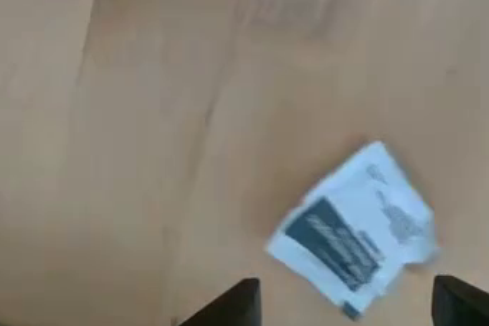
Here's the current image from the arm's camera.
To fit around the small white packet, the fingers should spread 4.9cm.
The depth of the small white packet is 16.5cm.
